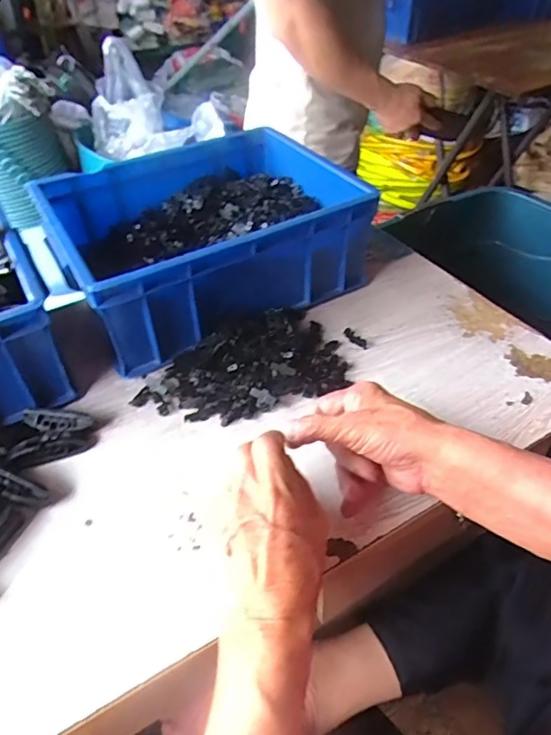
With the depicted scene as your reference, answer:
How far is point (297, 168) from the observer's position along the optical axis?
0.688 m

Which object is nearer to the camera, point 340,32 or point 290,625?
point 290,625

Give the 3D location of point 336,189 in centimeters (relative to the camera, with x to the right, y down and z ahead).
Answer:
(7.5, -21.8, 62.9)

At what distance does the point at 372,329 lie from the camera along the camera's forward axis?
597mm

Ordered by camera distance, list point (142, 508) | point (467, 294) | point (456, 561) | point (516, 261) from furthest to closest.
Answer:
point (516, 261), point (467, 294), point (456, 561), point (142, 508)

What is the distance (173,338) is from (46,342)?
5.08 inches

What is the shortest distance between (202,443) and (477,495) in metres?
0.248

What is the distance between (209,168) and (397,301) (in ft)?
1.047

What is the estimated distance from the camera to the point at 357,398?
0.427 m

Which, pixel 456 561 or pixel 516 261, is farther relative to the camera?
pixel 516 261

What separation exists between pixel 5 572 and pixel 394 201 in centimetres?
211.6

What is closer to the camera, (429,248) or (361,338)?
(361,338)

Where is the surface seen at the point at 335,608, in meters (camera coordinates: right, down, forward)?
(0.063, 0.256, 0.542)

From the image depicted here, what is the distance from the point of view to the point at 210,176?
71.0cm

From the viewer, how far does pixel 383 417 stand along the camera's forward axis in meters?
0.393

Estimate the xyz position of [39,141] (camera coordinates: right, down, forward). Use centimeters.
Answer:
(-64.6, -61.9, 140.8)

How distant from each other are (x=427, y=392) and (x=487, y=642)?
0.884ft

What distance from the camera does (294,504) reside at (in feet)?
1.102

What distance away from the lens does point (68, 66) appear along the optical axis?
5.768 feet

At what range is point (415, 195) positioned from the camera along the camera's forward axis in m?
2.130

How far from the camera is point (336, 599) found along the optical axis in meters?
0.542

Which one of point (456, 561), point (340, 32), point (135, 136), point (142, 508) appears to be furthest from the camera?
point (135, 136)

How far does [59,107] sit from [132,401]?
1.548m
